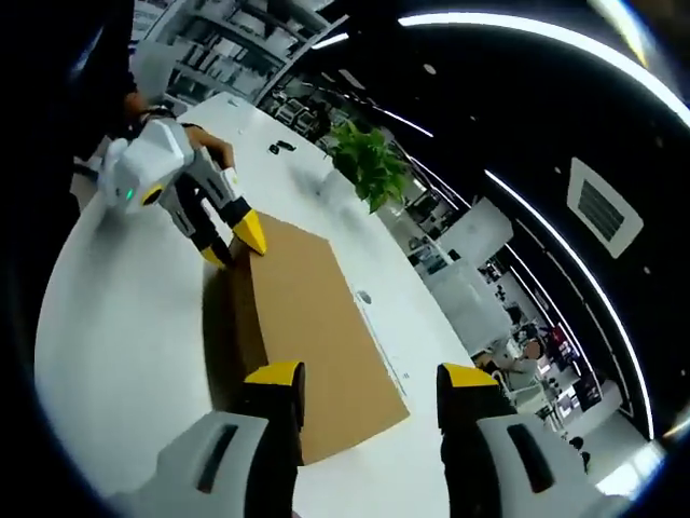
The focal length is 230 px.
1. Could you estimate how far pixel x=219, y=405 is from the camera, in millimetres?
169
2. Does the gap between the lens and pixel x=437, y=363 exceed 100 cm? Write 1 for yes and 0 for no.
0
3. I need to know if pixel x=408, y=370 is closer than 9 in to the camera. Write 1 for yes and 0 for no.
0
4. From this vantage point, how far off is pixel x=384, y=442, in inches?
8.8
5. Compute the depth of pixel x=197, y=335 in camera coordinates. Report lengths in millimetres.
220
